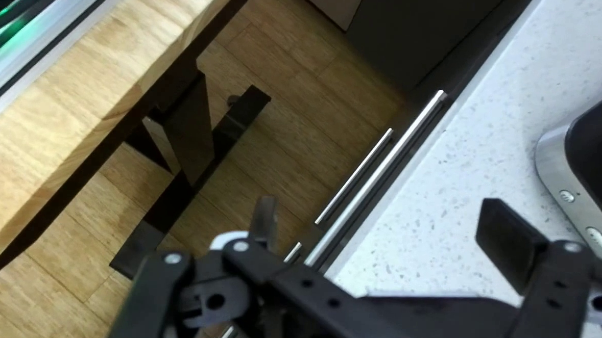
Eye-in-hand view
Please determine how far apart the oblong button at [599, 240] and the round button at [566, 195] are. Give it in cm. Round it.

4 cm

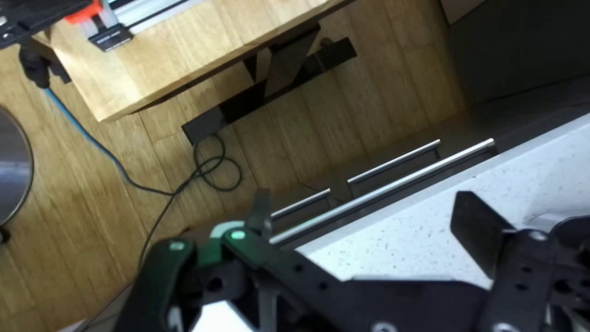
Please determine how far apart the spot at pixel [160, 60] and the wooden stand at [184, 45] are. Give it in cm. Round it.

3 cm

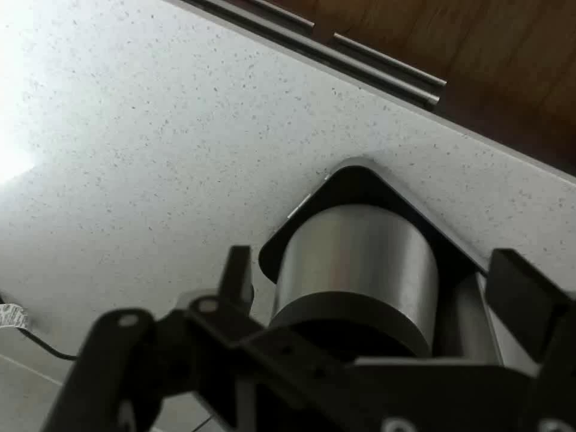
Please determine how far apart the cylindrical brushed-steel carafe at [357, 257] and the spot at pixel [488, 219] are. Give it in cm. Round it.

17 cm

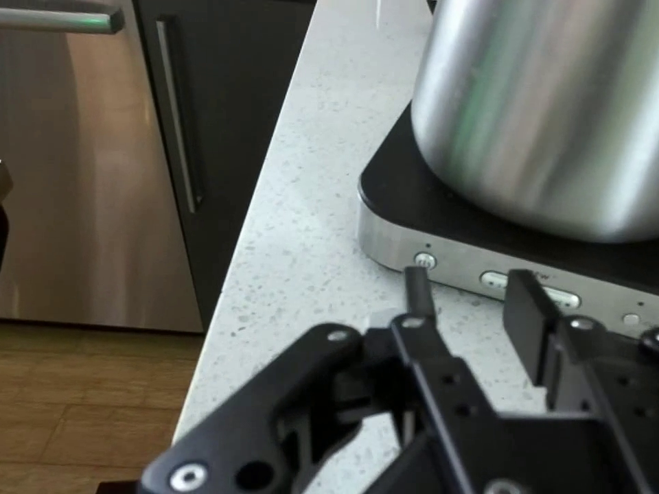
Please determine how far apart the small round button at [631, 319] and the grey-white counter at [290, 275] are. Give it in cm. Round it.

15 cm

